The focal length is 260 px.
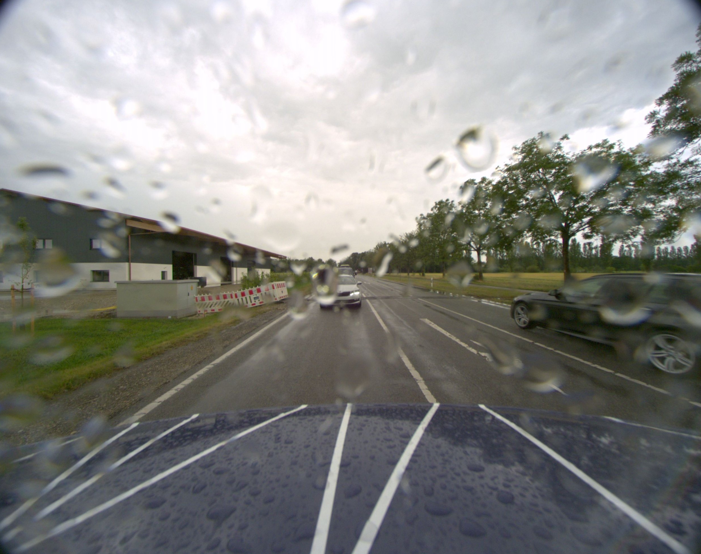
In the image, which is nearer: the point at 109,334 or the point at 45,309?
the point at 109,334

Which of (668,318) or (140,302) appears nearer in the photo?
(668,318)

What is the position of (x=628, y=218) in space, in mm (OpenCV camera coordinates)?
(18003, -3813, 16613)

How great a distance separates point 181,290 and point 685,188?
23.8 meters

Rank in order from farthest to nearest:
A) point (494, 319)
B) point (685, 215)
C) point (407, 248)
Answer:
point (407, 248)
point (685, 215)
point (494, 319)

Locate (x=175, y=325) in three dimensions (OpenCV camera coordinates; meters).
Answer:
(-7.52, 2.06, 11.06)

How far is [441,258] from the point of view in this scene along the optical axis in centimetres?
4539

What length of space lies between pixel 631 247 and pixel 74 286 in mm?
49368

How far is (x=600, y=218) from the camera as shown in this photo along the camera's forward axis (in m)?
16.1

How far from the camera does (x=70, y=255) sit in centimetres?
2747

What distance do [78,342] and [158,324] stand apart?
9.08 feet

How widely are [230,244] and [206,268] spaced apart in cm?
705

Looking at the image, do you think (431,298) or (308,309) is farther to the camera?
(431,298)

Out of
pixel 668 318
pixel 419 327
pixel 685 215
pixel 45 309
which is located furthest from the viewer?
pixel 45 309

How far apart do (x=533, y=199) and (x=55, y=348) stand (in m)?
31.1

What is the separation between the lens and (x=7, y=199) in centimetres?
2719

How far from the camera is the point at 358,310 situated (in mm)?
10770

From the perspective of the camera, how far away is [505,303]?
12540 mm

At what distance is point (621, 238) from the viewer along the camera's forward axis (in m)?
16.9

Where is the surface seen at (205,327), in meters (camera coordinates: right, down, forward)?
(-4.92, 1.74, 8.76)

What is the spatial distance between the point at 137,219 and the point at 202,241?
14.2 metres

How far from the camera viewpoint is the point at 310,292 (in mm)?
20188

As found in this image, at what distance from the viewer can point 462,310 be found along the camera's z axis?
1038 centimetres
